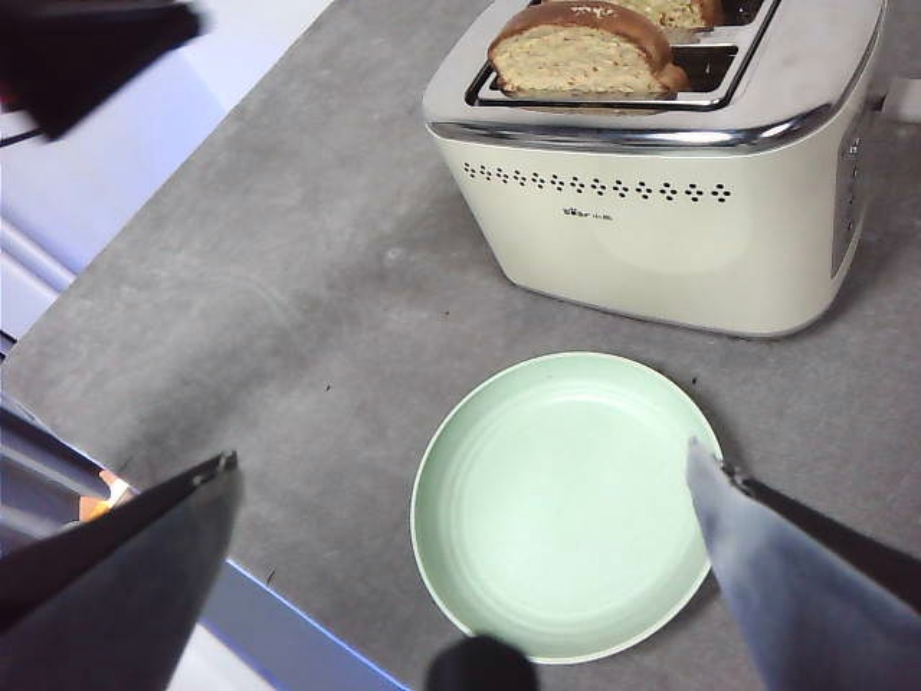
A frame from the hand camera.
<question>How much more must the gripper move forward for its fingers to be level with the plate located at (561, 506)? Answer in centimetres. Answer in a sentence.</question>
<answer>In the gripper's forward direction, the gap from the tips to the plate located at (561, 506) measures 24.0 cm.</answer>
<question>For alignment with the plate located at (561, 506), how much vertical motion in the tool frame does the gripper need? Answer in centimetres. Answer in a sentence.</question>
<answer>For the arm to point straight at the plate located at (561, 506), its up/down shift in the gripper's own frame is 17.9 cm down.</answer>
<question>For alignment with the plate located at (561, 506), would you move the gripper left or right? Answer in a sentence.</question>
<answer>Relative to my fingers, the plate located at (561, 506) is on my right.</answer>
